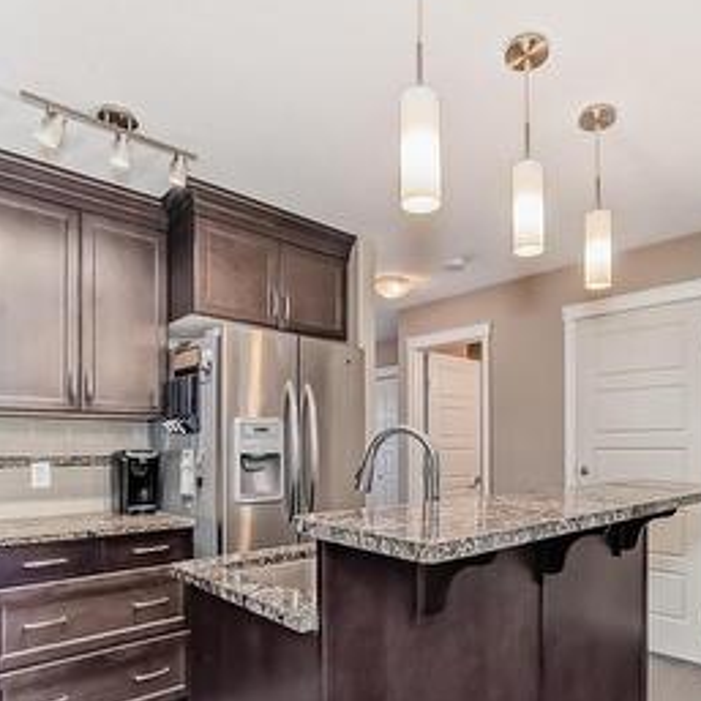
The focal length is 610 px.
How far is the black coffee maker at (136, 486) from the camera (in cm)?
302.9
